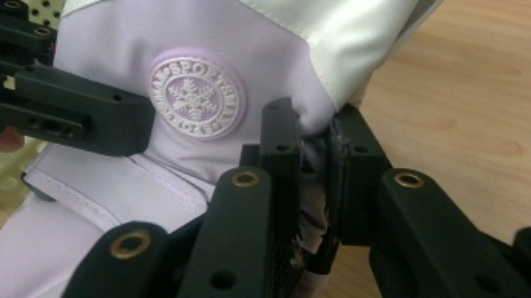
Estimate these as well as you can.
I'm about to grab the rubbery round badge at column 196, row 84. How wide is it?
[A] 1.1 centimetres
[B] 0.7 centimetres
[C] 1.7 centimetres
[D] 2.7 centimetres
[D]
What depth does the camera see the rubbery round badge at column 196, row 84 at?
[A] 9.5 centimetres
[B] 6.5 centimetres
[A]
